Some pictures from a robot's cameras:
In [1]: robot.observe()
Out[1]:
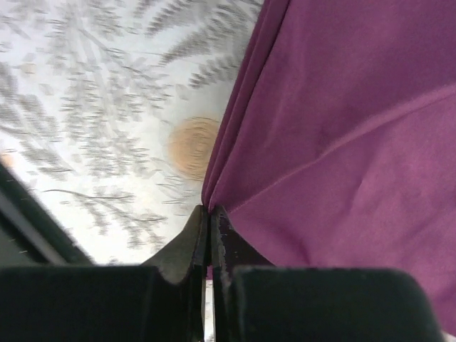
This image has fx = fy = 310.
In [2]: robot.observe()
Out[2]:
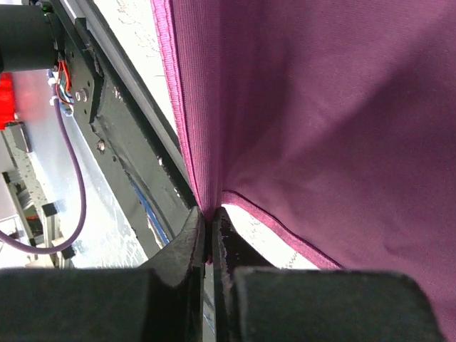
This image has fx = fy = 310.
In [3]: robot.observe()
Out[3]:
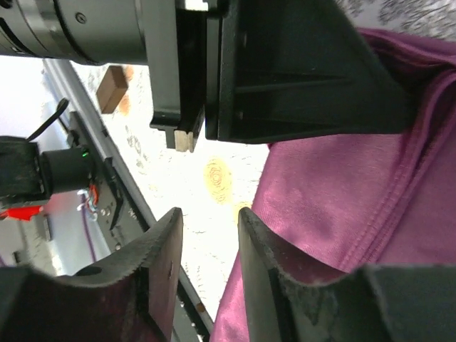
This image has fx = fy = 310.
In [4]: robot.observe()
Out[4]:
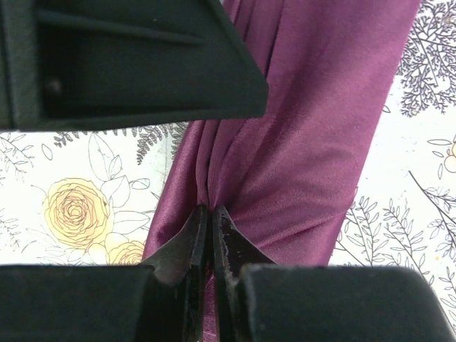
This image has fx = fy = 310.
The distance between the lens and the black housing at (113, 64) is 8.1 centimetres.
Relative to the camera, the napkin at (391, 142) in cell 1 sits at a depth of 16.9 centimetres.
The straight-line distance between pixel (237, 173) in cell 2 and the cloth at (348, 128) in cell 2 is 6.2 centimetres.
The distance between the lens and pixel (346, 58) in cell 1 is 16.1 centimetres.
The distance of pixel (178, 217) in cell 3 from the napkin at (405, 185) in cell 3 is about 10.6 centimetres.
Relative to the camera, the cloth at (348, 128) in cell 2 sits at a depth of 12.6 centimetres.
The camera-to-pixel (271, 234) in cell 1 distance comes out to 18.3 centimetres.
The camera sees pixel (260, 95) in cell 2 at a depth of 14.3 centimetres.
